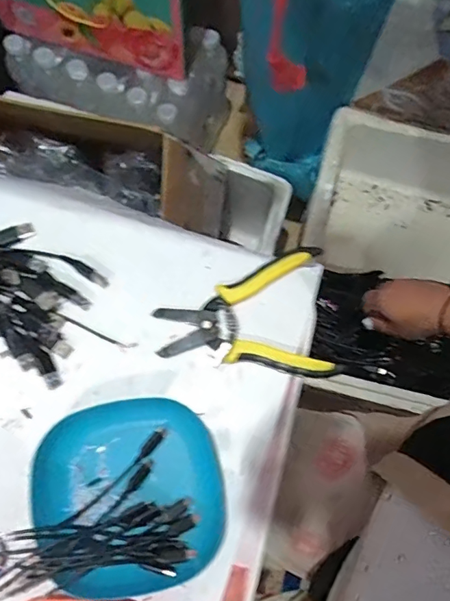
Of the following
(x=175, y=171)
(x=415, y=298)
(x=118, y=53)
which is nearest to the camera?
(x=415, y=298)

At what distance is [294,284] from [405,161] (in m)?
0.485

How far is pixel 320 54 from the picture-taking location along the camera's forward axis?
686 mm

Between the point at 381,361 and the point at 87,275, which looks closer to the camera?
the point at 87,275

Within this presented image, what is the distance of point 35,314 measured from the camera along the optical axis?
16.84 inches

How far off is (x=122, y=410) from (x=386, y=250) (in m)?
0.632

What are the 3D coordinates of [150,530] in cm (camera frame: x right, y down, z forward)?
(-5.8, 17.8, 37.3)

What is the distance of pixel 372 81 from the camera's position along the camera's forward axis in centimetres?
69.1

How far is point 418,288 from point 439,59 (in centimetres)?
29.0

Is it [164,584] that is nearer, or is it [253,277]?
[164,584]

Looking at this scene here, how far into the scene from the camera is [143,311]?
43.7 cm

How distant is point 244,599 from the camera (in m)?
0.368

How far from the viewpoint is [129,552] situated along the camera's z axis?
14.30 inches

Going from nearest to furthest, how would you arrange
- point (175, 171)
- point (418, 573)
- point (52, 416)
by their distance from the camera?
point (418, 573)
point (52, 416)
point (175, 171)

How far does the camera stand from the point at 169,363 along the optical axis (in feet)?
1.388

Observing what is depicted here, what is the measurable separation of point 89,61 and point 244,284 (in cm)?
61.6

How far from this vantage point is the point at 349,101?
750mm

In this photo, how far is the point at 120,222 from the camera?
1.528 feet

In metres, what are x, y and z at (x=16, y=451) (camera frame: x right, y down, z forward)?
(-0.173, 0.126, 0.406)

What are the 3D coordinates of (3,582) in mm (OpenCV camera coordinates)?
(-155, 197, 338)

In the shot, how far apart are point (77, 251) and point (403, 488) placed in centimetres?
33.3

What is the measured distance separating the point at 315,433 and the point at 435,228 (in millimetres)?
573

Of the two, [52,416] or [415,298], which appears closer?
[52,416]
